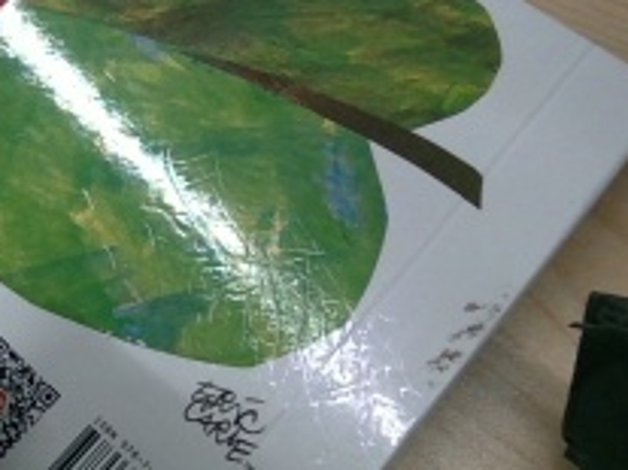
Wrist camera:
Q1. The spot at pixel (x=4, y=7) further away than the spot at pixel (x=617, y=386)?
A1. yes

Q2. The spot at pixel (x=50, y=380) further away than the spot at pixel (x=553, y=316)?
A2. no

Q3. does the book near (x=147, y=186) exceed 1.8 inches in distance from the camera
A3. yes

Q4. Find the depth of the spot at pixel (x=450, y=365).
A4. 3.9 inches

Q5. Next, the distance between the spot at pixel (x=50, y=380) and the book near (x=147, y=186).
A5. 1.2 inches

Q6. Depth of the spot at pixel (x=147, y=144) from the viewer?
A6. 3.7 inches

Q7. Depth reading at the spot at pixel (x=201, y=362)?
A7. 3.7 inches

